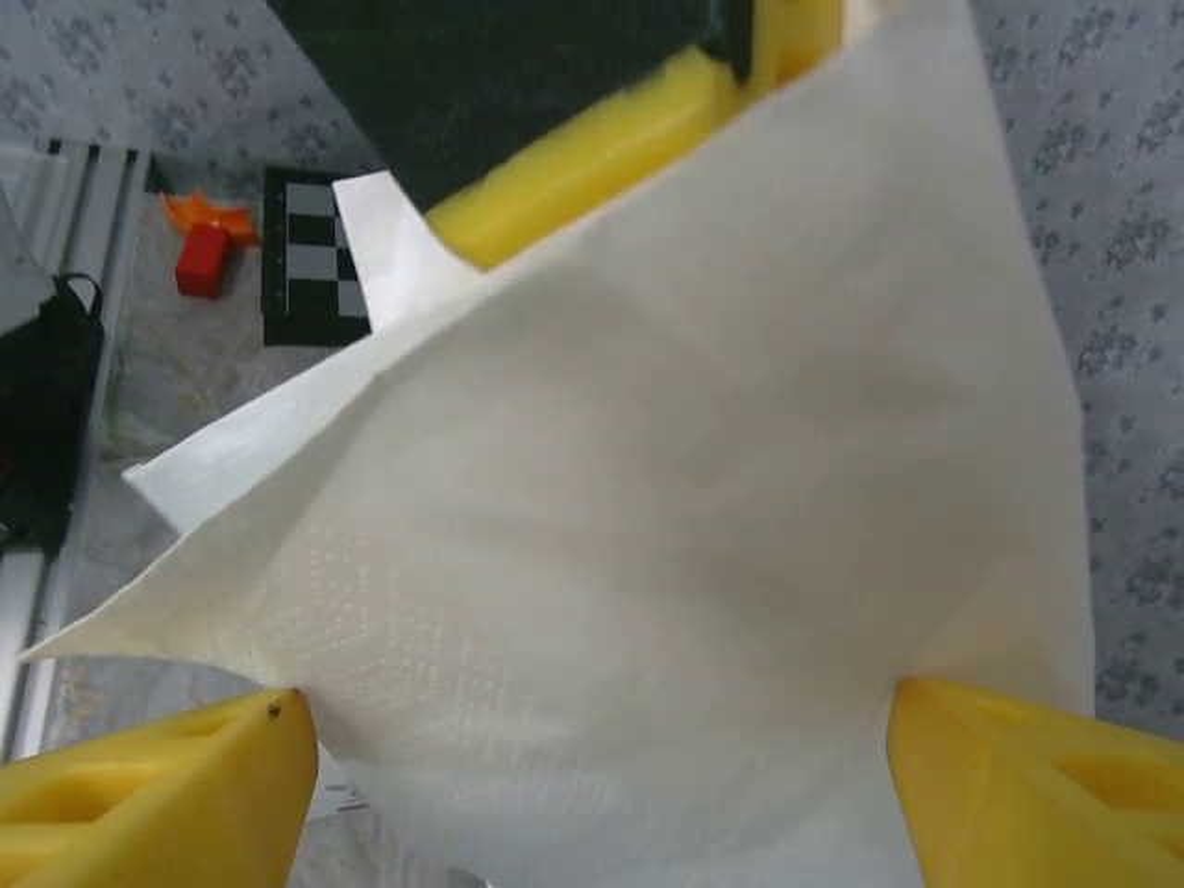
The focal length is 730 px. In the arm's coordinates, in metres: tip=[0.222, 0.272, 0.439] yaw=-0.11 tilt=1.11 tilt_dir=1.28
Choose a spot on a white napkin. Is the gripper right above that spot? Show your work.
White napkin: pixel (598, 583)
Going straight down, the gripper lands at: (602, 718)
Offset right in the picture ~ -0.007 m
Offset up in the picture ~ 0.009 m
Picture right, in the arm's axes = (cos(yaw), sin(yaw)) = (cos(-0.11), sin(-0.11)) = (0.994, -0.110)
Picture up, in the arm's axes = (-sin(yaw), cos(yaw)) = (0.110, 0.994)
Move = offset right * picture right + offset up * picture up = -0.007 * (0.994, -0.110) + 0.009 * (0.110, 0.994) = (-0.006, 0.010) m
Target = tip + move = (0.222, 0.272) + (-0.006, 0.010) = (0.216, 0.282) m
Length of the move = sqrt((-0.006)**2 + 0.010**2) = 0.012 m
Lined up (within 0.02 m)? 0.012 < 0.02, so yes
